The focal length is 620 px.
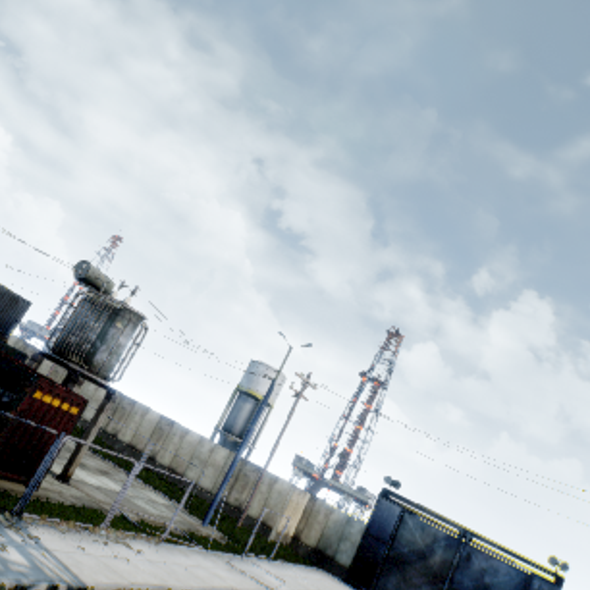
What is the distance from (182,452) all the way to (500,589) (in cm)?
2110

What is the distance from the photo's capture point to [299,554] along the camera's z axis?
41.1 metres

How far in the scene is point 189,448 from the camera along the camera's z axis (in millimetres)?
42632

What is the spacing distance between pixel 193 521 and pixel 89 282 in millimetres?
13373

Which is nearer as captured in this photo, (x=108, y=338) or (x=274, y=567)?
(x=108, y=338)

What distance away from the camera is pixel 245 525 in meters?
39.4

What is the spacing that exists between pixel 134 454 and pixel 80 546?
1156 inches

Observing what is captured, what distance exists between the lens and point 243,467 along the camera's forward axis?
41006mm

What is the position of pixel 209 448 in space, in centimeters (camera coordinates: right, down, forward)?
(-590, 1027, 4224)

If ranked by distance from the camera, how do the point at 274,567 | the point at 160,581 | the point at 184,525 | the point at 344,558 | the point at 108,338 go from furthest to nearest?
the point at 344,558
the point at 274,567
the point at 184,525
the point at 108,338
the point at 160,581

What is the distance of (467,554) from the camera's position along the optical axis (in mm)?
38524

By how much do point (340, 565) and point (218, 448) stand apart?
34.5ft

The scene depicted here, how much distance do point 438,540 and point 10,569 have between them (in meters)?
32.4

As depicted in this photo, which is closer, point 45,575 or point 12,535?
point 45,575

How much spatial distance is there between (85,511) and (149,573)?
4255 mm

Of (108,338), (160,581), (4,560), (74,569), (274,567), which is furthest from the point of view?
(274,567)

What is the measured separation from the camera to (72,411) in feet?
62.5

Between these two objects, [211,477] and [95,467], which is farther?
[211,477]

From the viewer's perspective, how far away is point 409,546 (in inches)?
1556

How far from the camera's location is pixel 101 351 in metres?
22.5

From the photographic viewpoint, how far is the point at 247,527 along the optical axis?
37.9 m

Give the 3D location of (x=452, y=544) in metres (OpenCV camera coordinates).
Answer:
(9.36, 14.99, 38.93)

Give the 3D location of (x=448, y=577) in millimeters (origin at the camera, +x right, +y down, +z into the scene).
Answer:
(8947, 16635, 38316)
